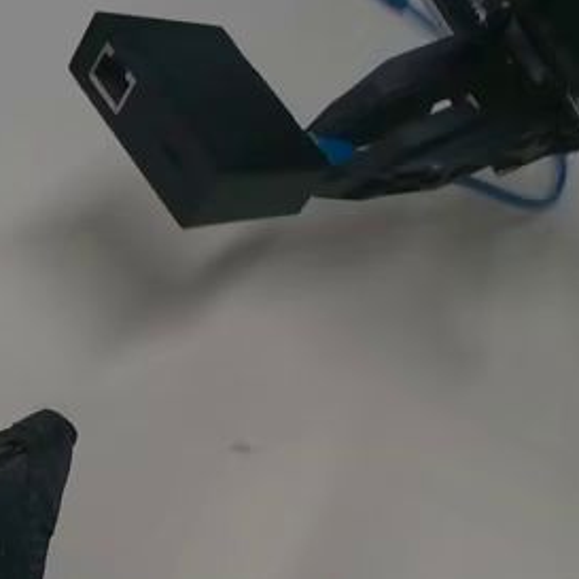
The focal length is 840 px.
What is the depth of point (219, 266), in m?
0.276
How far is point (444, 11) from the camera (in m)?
0.256
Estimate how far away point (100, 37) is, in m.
0.206
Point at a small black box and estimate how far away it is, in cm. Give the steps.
Location: (206, 130)
Edges: (115, 16), (271, 215)
Size in pixels = √((271 − 115)² + (215 − 16)²) = 253 px
True size ≈ 6.3 cm
Distance from the camera = focal length × true size / size in pixels = 840 × 6.3 / 253 = 20.9 cm
